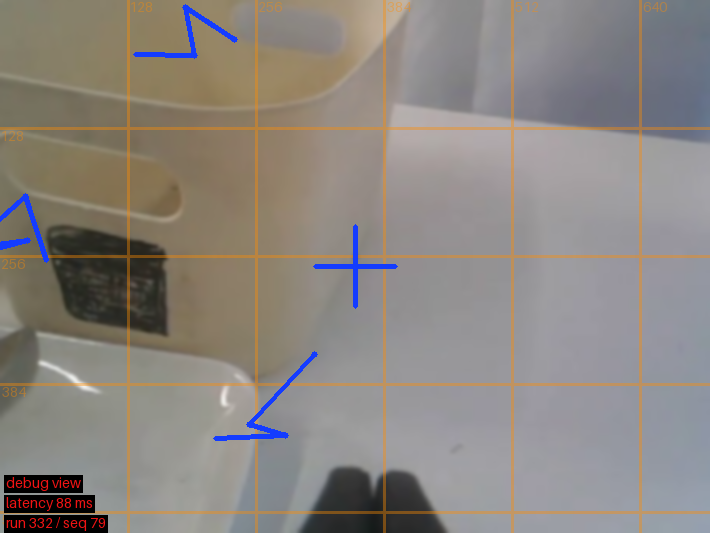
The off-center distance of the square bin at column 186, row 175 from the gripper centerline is 0.07 meters to the left.
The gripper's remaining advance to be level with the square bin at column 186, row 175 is 0.20 meters.
